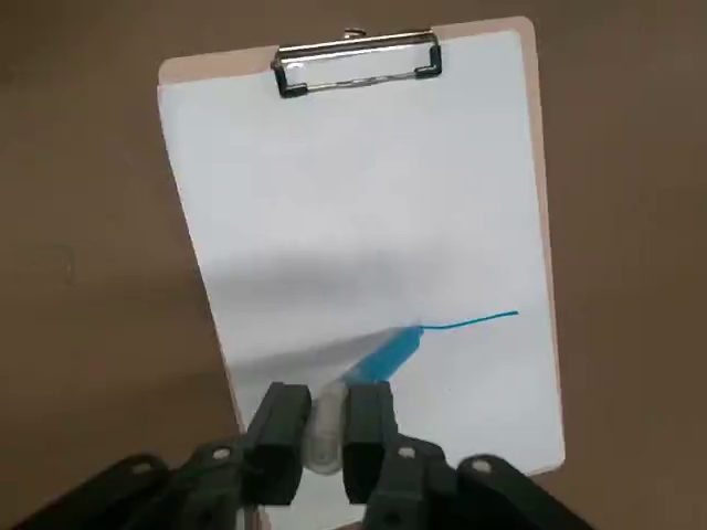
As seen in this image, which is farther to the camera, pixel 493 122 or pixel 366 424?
pixel 493 122

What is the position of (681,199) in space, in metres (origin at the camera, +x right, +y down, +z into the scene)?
(0.226, -0.049, 0.295)

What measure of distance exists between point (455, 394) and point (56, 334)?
250 millimetres

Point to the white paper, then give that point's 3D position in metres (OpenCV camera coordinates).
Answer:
[365,221], at (0.005, -0.029, 0.261)

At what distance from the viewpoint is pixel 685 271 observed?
306mm

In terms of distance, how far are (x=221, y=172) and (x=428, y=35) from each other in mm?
143

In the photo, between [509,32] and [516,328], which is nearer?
[509,32]

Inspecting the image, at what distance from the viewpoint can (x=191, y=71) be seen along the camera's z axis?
23.3 centimetres

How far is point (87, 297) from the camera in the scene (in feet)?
0.81

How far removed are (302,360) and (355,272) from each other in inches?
2.57

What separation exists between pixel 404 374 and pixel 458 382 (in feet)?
0.13

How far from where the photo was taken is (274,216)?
0.25m

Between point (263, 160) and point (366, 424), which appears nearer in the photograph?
point (366, 424)

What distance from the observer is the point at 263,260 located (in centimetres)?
25.6

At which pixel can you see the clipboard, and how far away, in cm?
[538,155], 27.2 cm

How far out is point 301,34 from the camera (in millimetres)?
240

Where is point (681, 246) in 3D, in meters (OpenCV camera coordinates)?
(0.231, -0.016, 0.302)

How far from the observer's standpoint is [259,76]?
0.24 metres

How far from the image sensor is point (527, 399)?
11.81 inches
